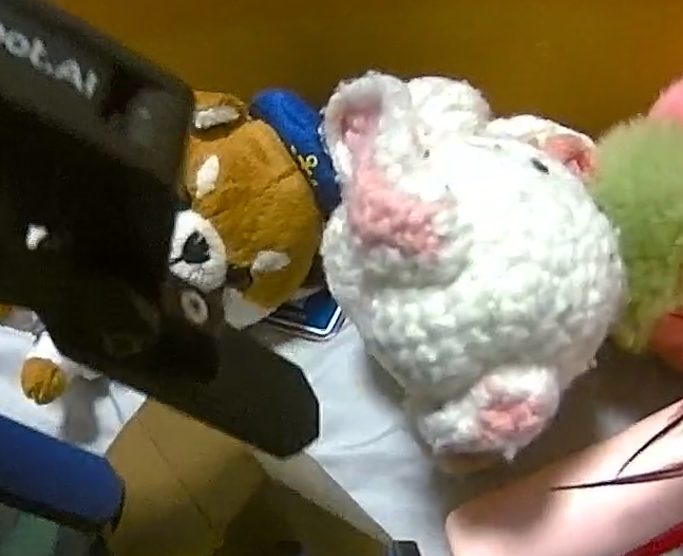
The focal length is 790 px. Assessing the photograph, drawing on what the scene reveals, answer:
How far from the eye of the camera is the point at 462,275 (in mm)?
133

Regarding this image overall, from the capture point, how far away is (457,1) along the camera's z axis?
0.212 metres

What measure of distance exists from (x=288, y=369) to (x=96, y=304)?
4.4 centimetres

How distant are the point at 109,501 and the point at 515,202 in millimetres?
111

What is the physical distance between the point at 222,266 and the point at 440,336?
0.364 ft

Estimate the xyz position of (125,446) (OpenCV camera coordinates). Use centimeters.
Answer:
(-5.3, 4.0, 18.5)

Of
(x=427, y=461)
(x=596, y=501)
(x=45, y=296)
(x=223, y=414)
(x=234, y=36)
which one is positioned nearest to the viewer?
(x=45, y=296)

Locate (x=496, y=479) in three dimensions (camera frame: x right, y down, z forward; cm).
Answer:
(4.2, 5.3, 20.4)

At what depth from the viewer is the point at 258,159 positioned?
0.231m

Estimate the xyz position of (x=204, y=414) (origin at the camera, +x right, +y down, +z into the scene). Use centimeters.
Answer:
(-2.3, 2.2, 12.7)

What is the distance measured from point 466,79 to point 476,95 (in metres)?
0.050

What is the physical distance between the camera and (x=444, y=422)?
14.4cm

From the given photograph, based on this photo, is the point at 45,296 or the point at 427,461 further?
the point at 427,461

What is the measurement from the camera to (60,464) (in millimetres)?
165

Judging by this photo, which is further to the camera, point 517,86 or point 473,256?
point 517,86

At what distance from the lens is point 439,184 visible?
13.4cm

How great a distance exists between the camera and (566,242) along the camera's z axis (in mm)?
136

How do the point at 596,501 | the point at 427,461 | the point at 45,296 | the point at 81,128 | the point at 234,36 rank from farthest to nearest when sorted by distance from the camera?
the point at 234,36
the point at 427,461
the point at 596,501
the point at 45,296
the point at 81,128

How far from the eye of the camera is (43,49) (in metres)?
0.078

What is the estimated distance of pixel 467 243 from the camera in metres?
0.132

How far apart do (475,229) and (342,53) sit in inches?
4.98

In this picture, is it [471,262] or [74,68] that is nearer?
[74,68]

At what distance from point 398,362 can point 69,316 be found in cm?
6.4
